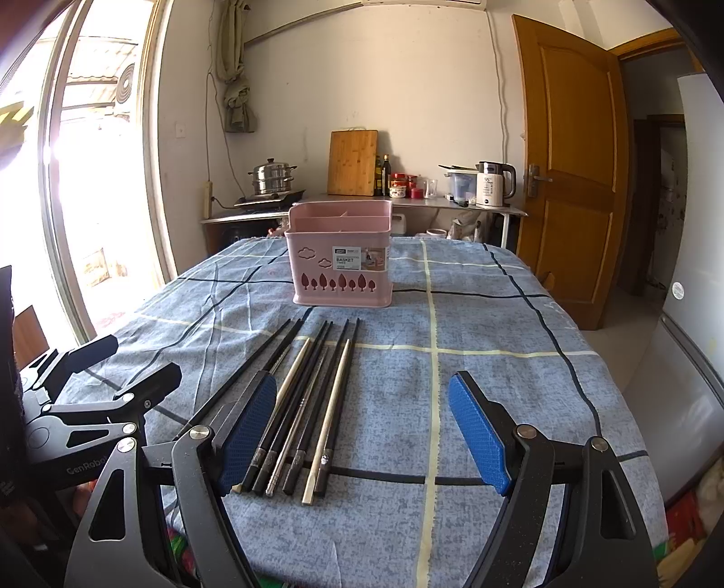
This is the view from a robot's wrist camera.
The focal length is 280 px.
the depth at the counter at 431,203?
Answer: 133.9 cm or so.
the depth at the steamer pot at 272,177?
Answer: 146.2 cm or so.
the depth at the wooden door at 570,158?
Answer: 103.4 cm or so.
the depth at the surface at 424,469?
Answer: 17.3 cm or so.
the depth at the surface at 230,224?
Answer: 161.4 cm or so.
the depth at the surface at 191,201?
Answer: 136.1 cm or so.
